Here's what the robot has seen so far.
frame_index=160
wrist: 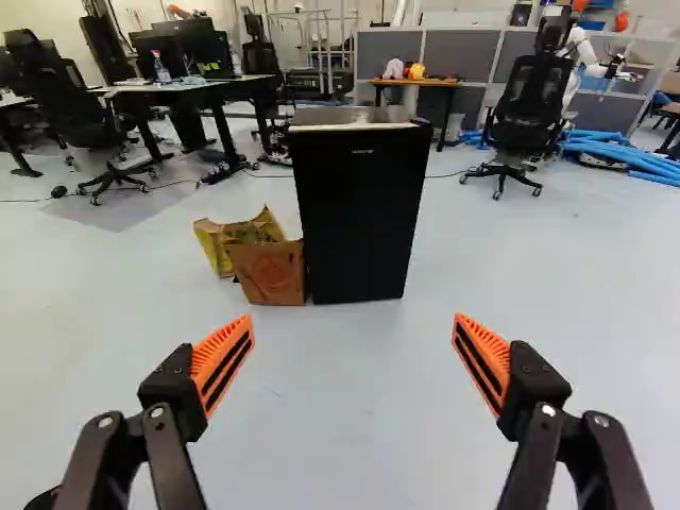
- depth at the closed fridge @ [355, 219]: 0.95 m
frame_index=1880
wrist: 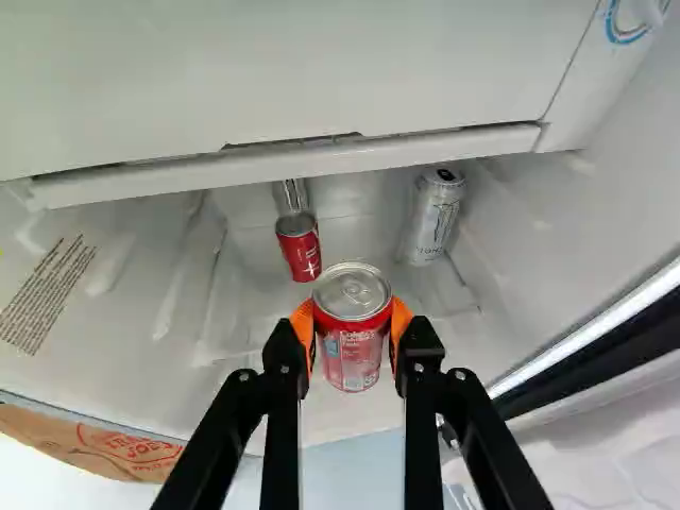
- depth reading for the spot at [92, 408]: 0.18 m
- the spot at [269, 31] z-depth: 0.10 m
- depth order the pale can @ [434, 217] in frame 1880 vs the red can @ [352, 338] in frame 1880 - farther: The pale can
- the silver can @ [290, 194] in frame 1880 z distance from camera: 0.38 m
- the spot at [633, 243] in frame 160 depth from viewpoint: 1.59 m
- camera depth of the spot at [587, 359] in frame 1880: 0.23 m
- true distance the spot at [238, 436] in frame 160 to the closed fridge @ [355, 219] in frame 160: 0.83 m
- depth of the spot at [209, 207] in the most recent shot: 0.42 m
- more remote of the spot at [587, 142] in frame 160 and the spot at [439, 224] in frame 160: The spot at [587, 142] in frame 160
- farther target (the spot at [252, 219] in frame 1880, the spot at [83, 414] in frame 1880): The spot at [252, 219] in frame 1880
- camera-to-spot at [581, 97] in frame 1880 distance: 0.16 m
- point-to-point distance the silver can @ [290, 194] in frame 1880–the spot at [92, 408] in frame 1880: 0.31 m
